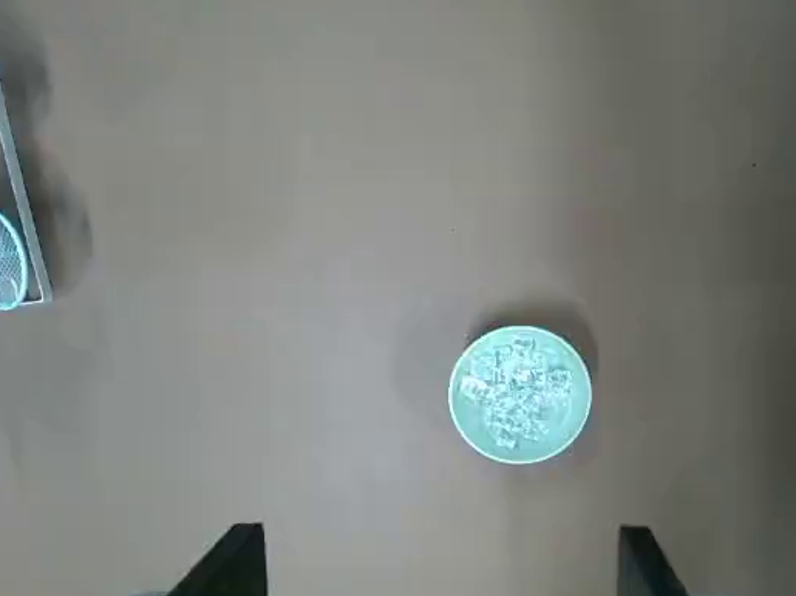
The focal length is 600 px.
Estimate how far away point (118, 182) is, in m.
0.594
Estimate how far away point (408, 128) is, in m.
0.583
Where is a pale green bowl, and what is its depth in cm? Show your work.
Location: (466, 413)
Edge pixels: (449, 395), (591, 395)
Size in the image = 591 - 449 = 142 px
Actual size: about 13.7 cm
Depth = focal length * actual size / size in the image = 600 * 13.7 / 142 = 57.9 cm
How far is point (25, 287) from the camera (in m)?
0.561
